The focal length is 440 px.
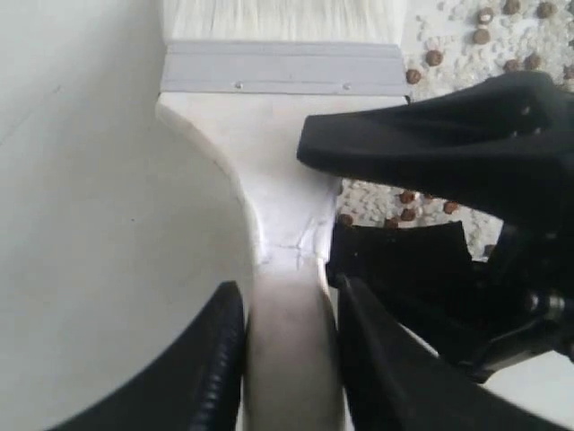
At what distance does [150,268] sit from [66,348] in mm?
60

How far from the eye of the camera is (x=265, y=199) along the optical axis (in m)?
0.115

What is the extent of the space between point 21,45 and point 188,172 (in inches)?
3.51

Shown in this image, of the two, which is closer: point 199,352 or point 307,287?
point 199,352

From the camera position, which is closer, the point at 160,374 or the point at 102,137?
the point at 160,374

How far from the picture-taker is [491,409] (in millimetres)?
61

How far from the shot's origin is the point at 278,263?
0.108 metres

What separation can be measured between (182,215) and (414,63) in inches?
5.45

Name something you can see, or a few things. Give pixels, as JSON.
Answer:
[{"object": "wide flat paint brush", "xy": [279, 135]}]

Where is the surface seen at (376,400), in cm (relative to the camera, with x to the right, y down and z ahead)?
(1.5, 3.4, 7.4)

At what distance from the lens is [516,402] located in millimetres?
283

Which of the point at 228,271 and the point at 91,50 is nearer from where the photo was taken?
the point at 91,50

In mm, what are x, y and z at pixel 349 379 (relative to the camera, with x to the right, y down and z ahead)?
(14, 41, 100)

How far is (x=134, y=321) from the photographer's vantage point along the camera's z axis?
0.231 meters

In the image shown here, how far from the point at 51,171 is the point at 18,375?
109mm

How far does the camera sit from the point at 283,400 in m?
0.092

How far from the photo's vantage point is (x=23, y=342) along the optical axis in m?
0.225

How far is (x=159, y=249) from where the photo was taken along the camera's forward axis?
0.224 metres
